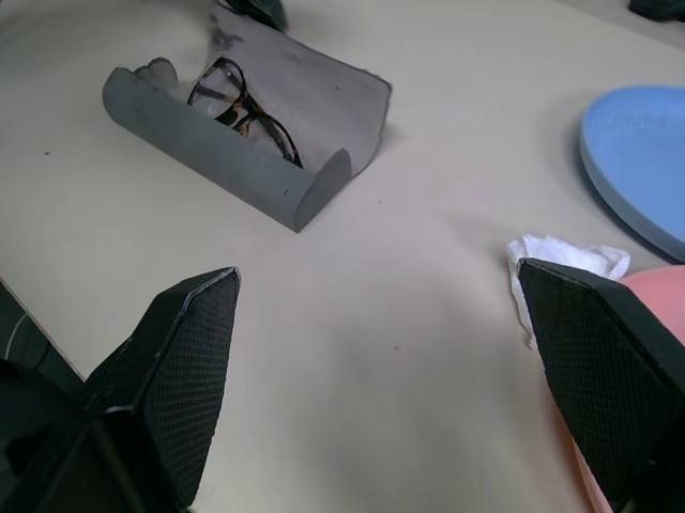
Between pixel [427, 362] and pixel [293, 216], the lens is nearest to pixel [427, 362].
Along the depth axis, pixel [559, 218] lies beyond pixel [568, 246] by 47 millimeters.
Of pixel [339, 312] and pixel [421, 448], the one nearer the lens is pixel [421, 448].
